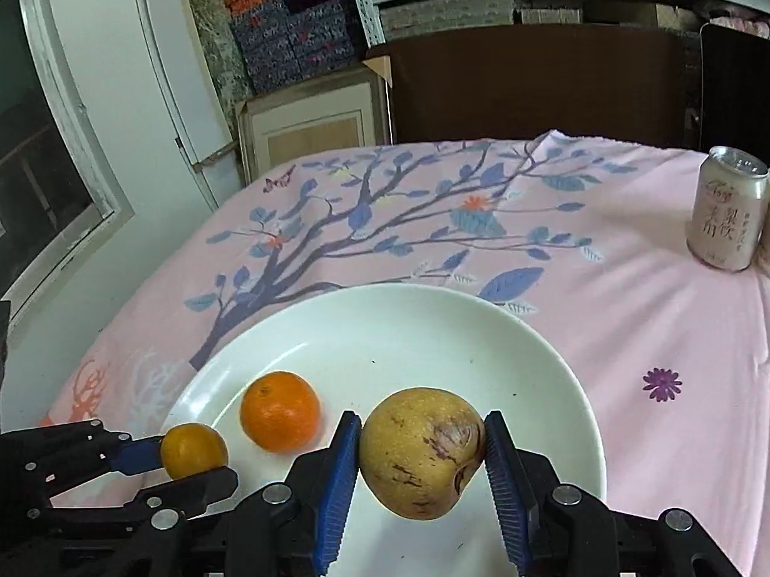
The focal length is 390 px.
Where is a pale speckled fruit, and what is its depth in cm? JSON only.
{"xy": [422, 439], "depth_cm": 10.3}
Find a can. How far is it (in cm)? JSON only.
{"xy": [732, 190], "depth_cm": 20.2}
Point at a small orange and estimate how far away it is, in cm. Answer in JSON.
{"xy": [280, 407], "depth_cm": 19.2}
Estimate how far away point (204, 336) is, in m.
0.32
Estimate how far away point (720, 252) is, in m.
0.24
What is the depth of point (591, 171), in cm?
37.6
